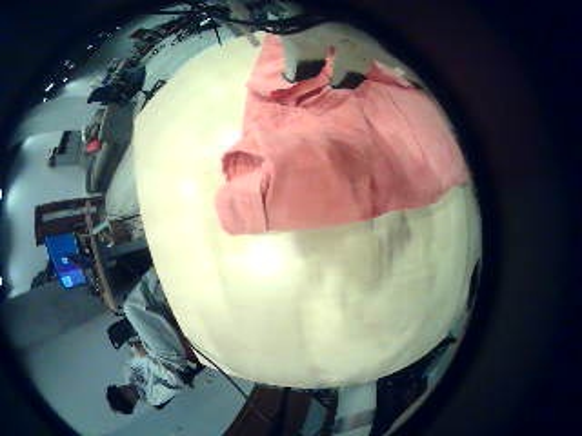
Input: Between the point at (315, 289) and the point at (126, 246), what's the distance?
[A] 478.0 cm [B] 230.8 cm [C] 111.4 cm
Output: C
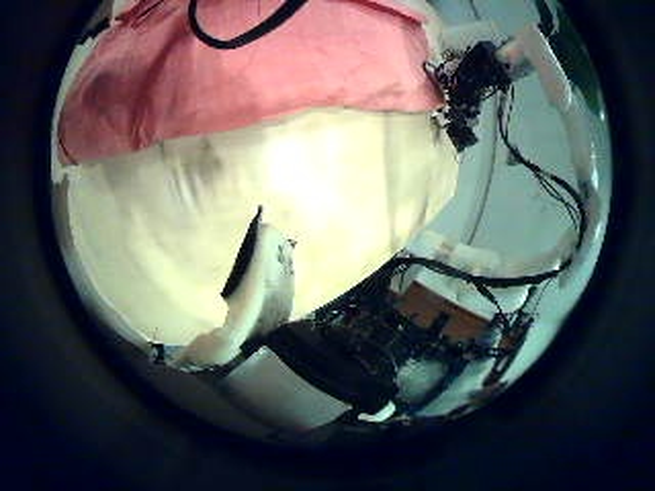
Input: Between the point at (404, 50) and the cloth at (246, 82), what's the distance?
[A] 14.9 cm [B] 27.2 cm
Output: B
